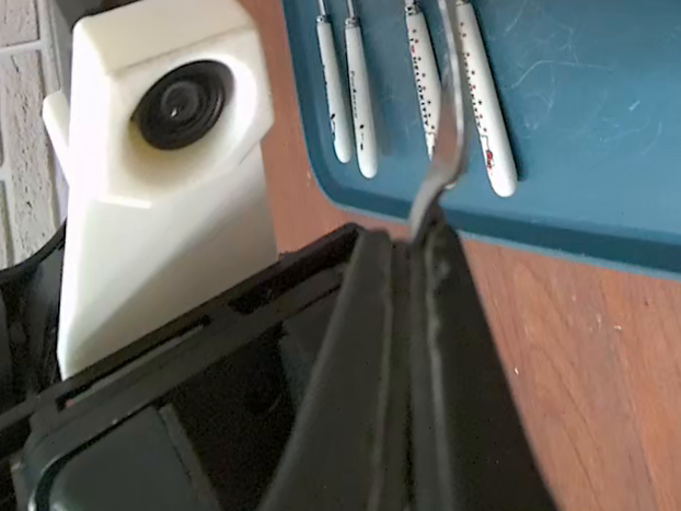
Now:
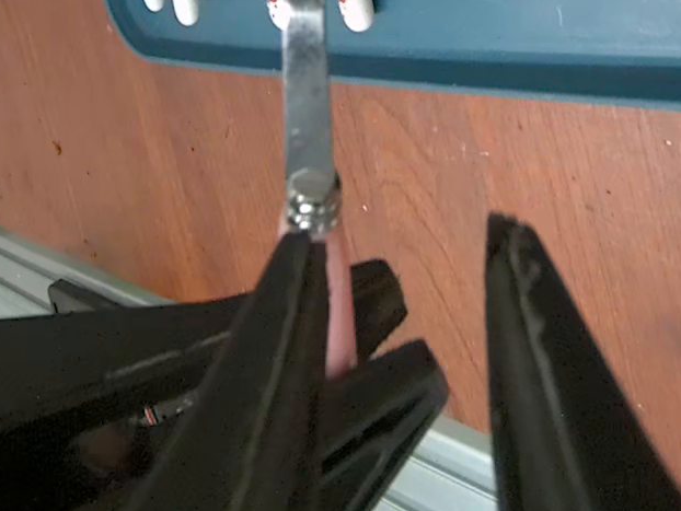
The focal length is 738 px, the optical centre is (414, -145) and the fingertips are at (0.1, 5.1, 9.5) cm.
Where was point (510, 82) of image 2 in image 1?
[635, 257]
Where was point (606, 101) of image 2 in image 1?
out of view
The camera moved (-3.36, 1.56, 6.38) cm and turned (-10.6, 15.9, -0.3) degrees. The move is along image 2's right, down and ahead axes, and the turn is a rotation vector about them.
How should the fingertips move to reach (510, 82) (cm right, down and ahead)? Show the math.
In image 1: (635, 257)
Lens distortion: small
Corrected for the turn = (635, 257) rotated by (10.6, -15.9, 0.3) degrees = (414, 83)
Parallax in x = 414 - 510 = -96 px
Pixels from centre = 414 - 414 = 0 px
Depth = (focal length * move right - pixels from centre * move ahead) / parallax = (738 * (-3.36) - 0 * 6.38) / (-96) = (-2479.68 - 0) / (-96) = -2479.68 / (-96) = 25.8 cm
Right of the camera ≈ 3.4 cm
Down from the camera ≈ 7.4 cm
Offset = (right, down, depth) - fingertips = (3.4, 7.4, 25.8) - (0.1, 5.1, 9.5) = (3.3, 2.3, 16.3) cm
Would closing now pinch that exact spot? no
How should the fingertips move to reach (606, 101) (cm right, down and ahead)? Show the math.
In image 1: out of view, so can't triangulate
Estimated depth ≈ 22.3 cm
Right of the camera ≈ 5.8 cm
Down from the camera ≈ 6.9 cm
Offset = (right, down, depth) - fingertips = (5.8, 6.9, 22.3) - (0.1, 5.1, 9.5) = (5.7, 1.8, 12.8) cm
Would closing now pinch that exact spot? no
